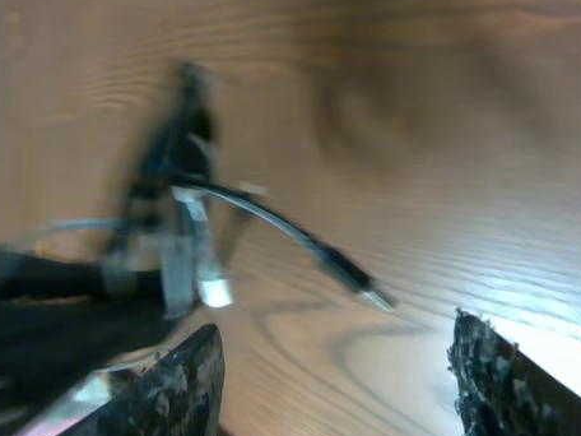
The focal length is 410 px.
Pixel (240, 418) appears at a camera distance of 17.7 inches.
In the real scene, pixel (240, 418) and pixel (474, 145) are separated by 14.6 inches, point to point.
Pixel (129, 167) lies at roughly 22.0 inches from the camera.
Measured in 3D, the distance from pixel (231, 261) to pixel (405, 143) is 8.9 inches.
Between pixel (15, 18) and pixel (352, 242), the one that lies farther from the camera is pixel (15, 18).
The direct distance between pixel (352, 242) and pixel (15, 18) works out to 34.1 inches.
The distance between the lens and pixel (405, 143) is 10.5 inches.
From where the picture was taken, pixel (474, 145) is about 9.2 inches away.
